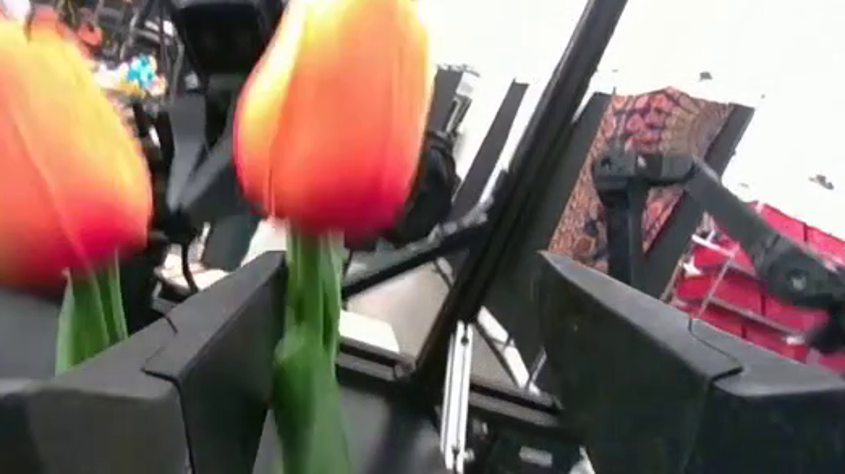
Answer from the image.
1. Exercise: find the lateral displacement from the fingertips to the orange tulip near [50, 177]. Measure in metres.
That's 0.062 m left.
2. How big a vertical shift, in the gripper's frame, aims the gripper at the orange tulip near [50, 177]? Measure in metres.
Jog 0.028 m up.
